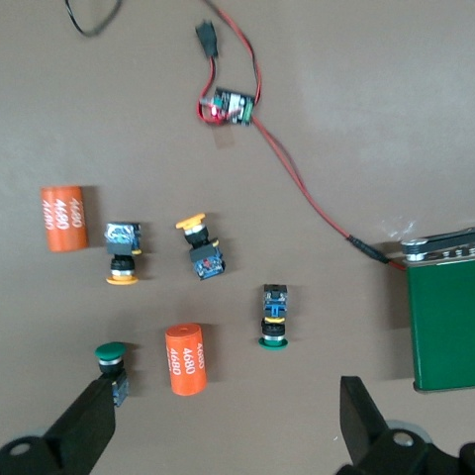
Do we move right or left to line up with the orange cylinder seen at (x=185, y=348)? left
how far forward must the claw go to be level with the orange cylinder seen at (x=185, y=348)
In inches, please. 12.0 inches
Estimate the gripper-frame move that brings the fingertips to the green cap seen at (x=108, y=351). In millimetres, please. 181 millimetres to the left, 112 millimetres down and 329 millimetres forward
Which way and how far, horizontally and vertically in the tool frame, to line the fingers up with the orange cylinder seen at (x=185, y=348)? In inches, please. 2.9 inches to the left and 3.9 inches down
